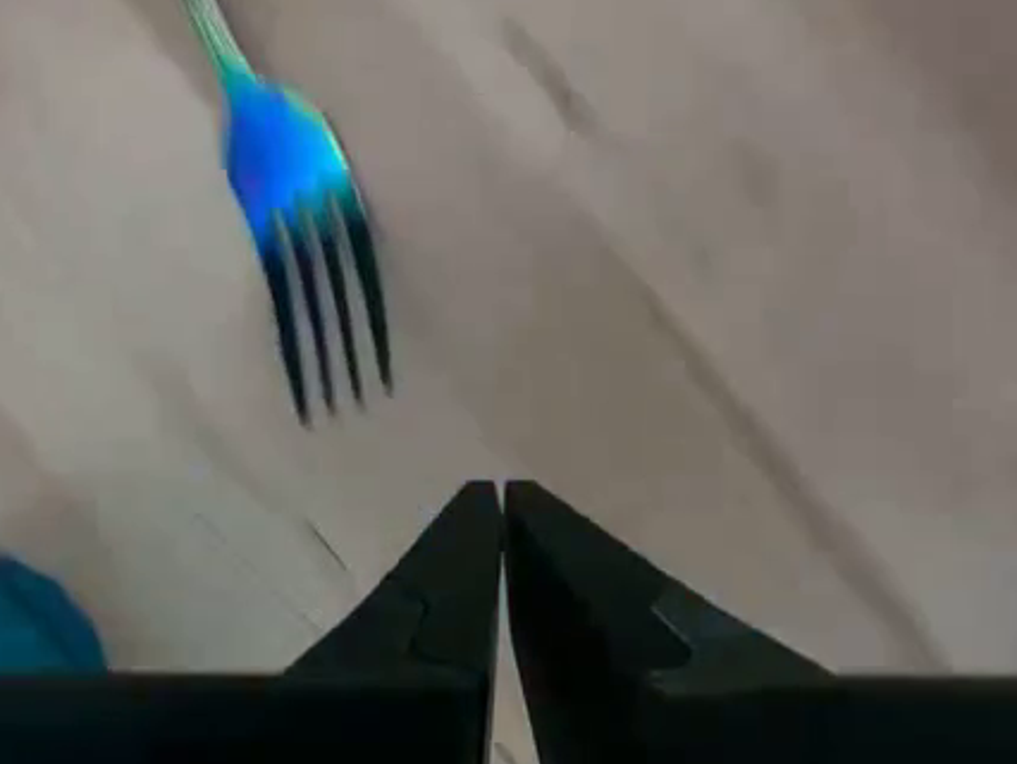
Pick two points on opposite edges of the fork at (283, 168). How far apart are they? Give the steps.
Real span ≈ 2.5 cm
Edges: (232, 183), (342, 151)
Span in pixels = √((342 − 232)² + (183 − 151)²) = 115 px
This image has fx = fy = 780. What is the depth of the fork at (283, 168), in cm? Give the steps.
Distance = focal length × real span ÷ span in pixels = 780 × 2.5 ÷ 115 = 17.0 cm
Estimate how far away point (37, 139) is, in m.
0.170
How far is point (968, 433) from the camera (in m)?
0.139
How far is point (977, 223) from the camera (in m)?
0.134
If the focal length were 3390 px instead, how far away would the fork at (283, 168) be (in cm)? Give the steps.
Distance = focal length × real span ÷ span in pixels = 3390 × 2.5 ÷ 115 = 73.7 cm
